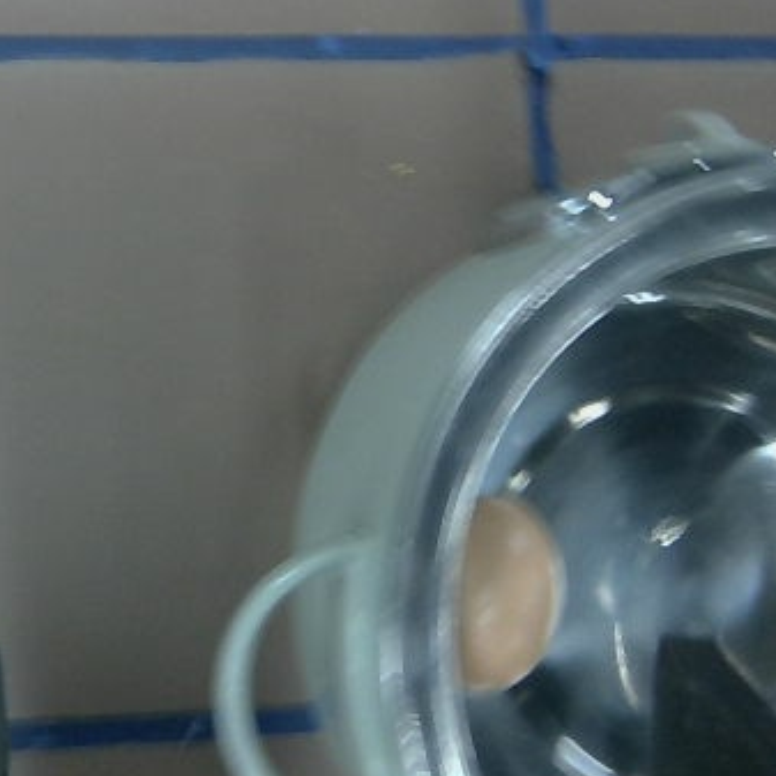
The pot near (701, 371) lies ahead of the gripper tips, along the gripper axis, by 191 mm.
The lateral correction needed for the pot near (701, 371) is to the right.
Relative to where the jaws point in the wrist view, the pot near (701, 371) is 9 mm up.
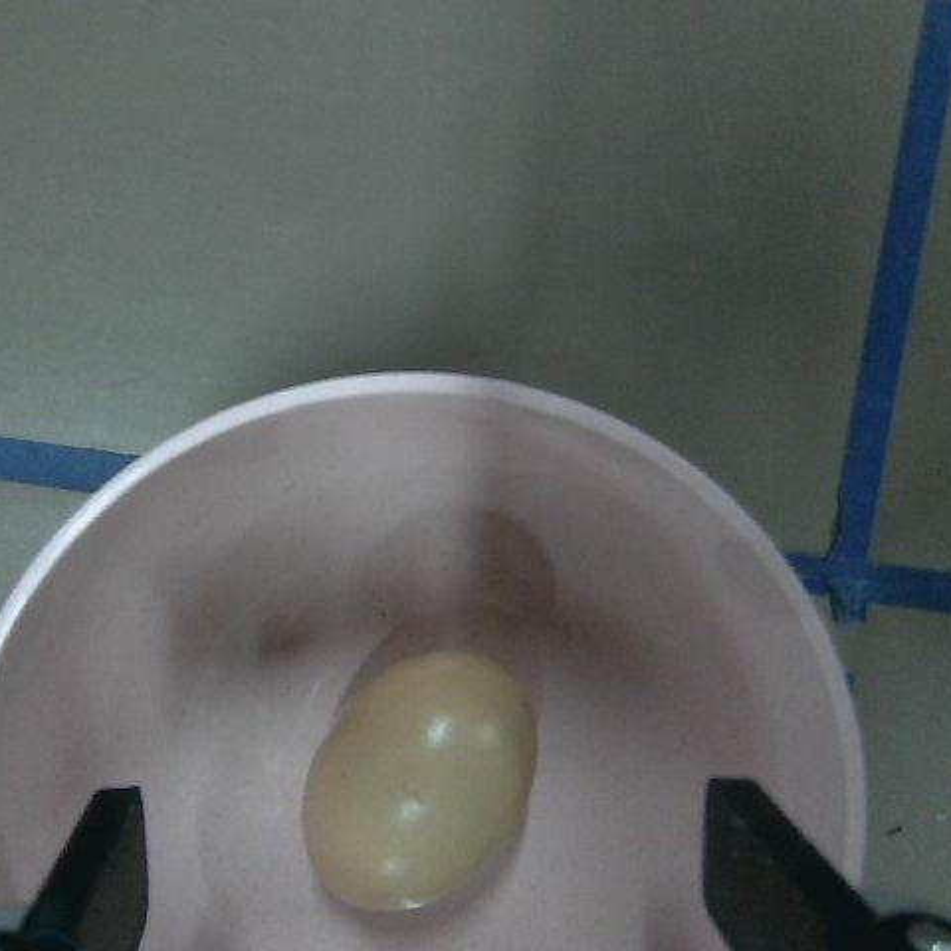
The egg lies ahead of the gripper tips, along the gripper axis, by 18 mm.
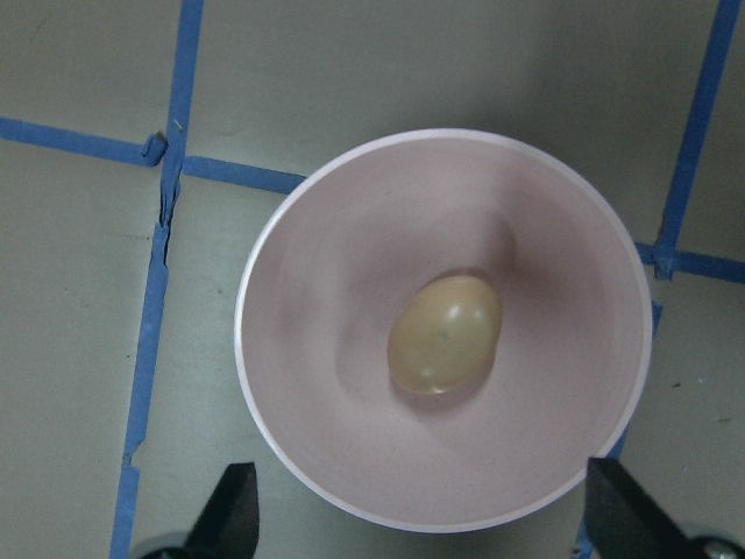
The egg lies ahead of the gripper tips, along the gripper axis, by 64 mm.
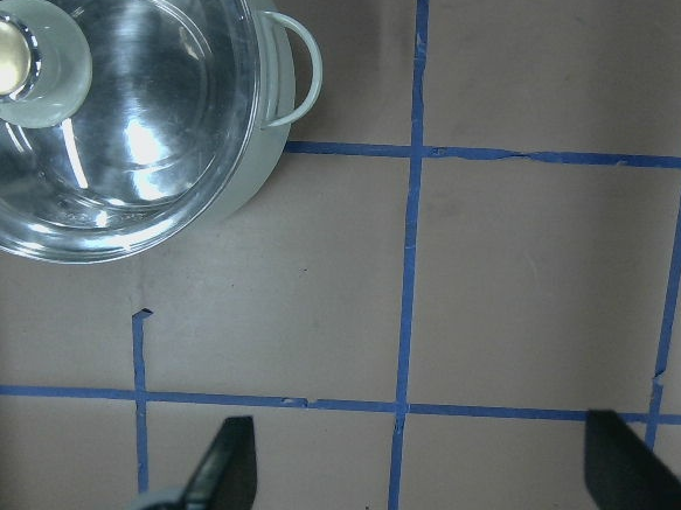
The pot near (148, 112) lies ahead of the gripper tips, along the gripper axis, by 252 mm.
